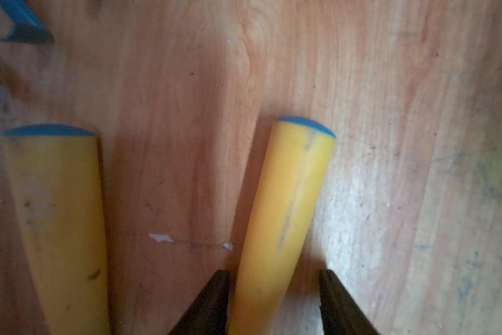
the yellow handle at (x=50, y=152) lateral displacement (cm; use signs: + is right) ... -7.8
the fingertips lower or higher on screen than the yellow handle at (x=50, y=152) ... lower
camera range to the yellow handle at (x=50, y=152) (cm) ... 6.9
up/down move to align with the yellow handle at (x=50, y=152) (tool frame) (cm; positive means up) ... +6.1
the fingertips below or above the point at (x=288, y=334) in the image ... above
